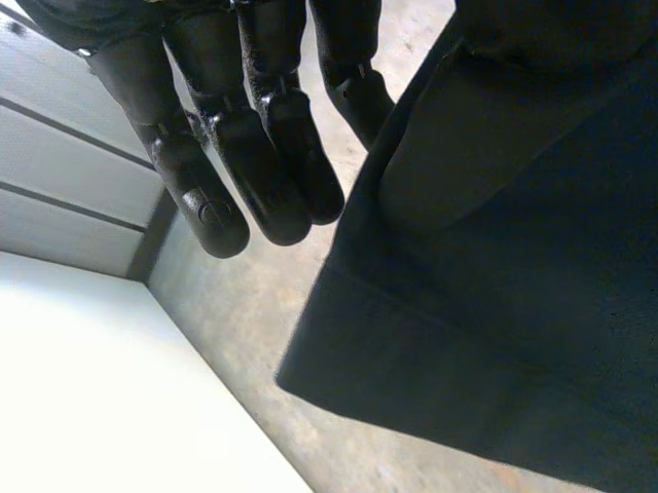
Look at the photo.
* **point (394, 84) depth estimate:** 84.1 centimetres.
